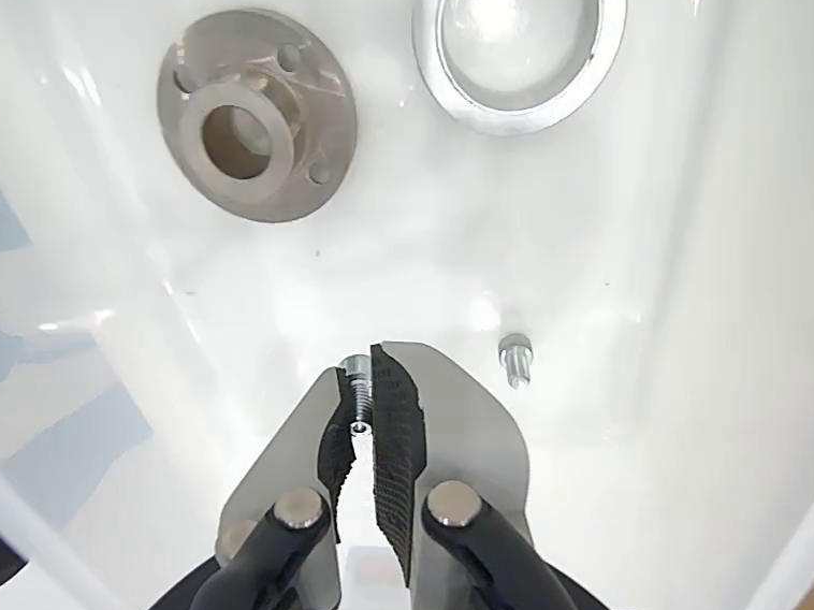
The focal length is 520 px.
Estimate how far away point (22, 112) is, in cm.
15.3
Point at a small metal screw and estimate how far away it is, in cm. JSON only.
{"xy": [518, 353], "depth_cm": 18.8}
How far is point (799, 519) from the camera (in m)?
0.112
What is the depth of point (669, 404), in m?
0.207
